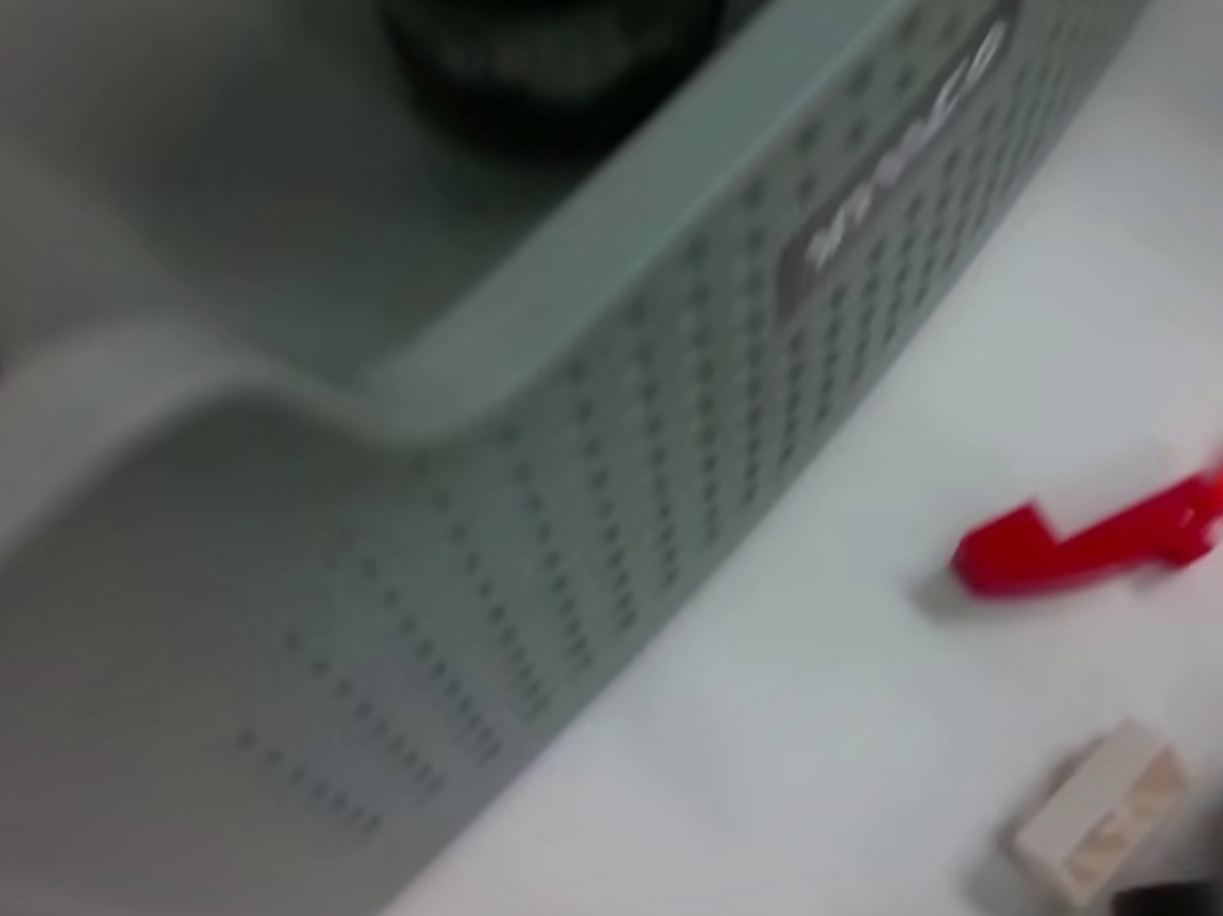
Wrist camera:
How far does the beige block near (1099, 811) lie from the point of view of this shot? Approximately 26cm
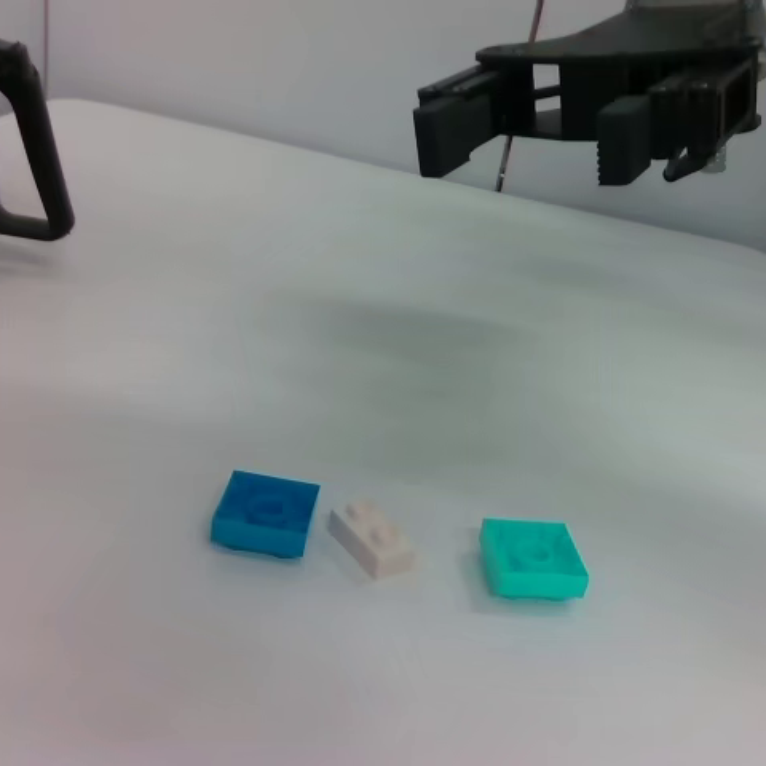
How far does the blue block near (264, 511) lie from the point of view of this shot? Approximately 33cm
